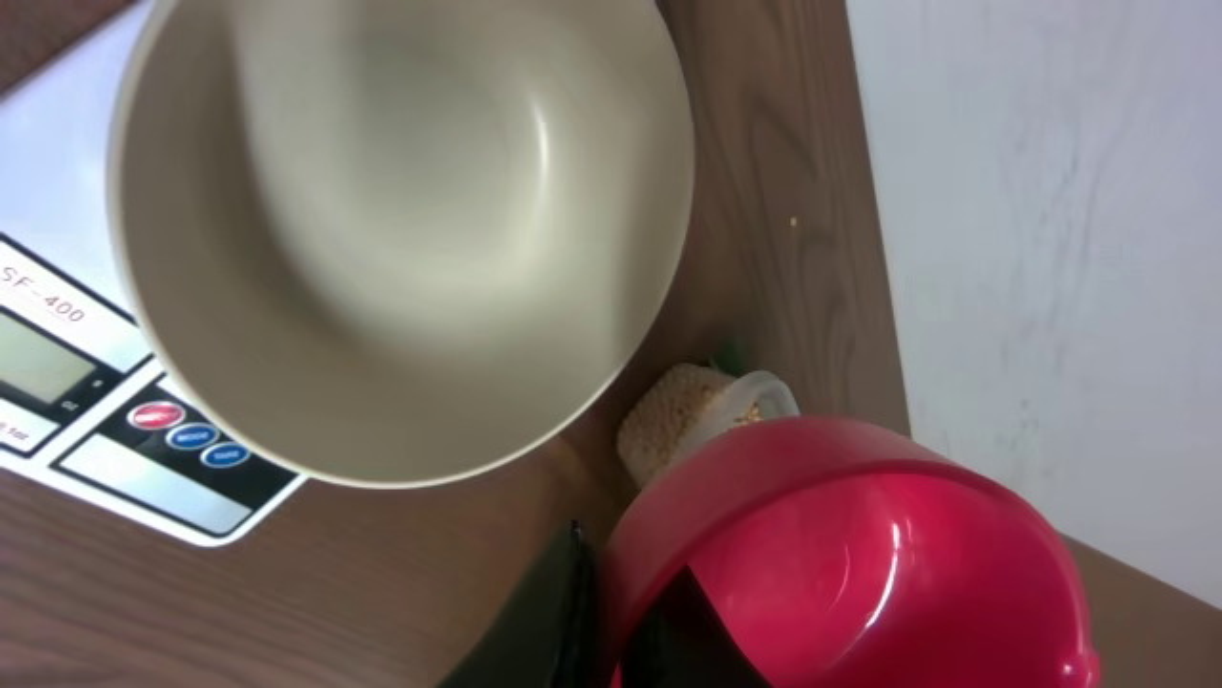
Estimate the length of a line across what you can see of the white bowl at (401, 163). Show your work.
True size ≈ 16.5 cm
Edges: (117, 243), (680, 243)
Size in pixels = 680 − 117 = 563 px
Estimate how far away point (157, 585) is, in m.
0.25
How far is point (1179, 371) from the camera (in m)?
0.45
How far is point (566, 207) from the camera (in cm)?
25.5
